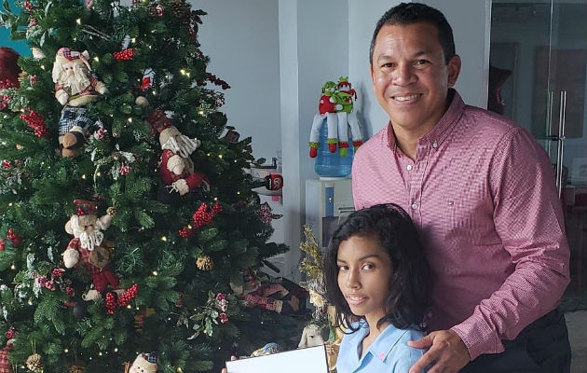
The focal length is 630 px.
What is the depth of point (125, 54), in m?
2.48
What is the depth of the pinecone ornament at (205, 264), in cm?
255.1
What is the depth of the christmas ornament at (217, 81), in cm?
294.3
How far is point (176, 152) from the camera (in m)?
2.55
